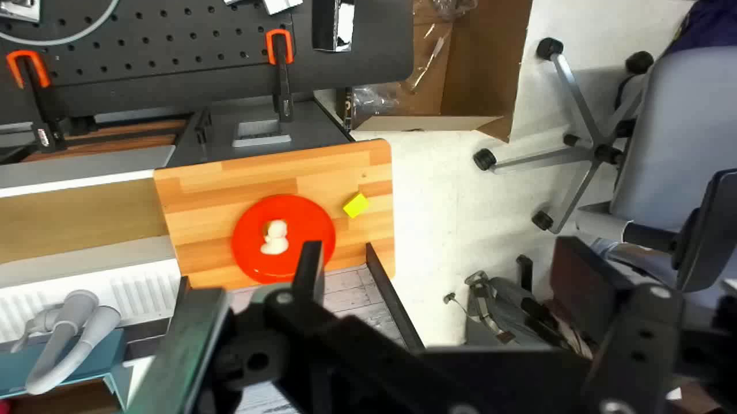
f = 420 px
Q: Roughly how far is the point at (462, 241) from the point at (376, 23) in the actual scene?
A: roughly 103.5 centimetres
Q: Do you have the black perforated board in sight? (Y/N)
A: Y
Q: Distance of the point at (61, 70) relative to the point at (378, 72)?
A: roughly 38.6 centimetres
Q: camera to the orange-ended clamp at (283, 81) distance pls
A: roughly 55.3 centimetres
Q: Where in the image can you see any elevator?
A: not in frame
